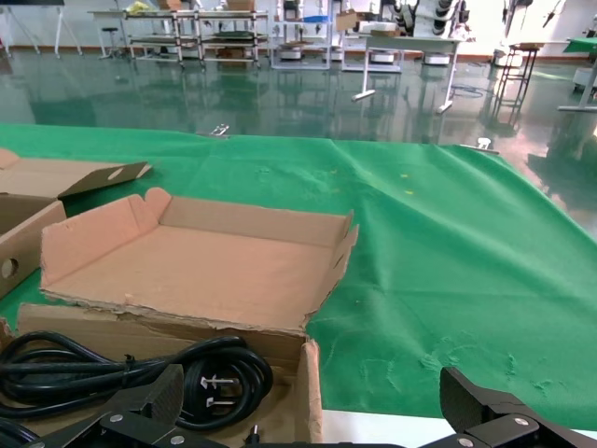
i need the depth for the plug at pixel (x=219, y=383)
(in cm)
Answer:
About 24.7 cm.
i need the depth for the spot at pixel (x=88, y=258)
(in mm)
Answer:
About 353 mm.
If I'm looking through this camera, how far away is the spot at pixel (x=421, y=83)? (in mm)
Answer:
About 3801 mm.
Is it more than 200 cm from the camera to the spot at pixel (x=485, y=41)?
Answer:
Yes.
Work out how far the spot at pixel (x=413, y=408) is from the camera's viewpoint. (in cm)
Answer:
About 24.7 cm.
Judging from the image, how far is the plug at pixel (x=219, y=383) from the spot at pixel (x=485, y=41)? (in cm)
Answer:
About 499.2 cm.
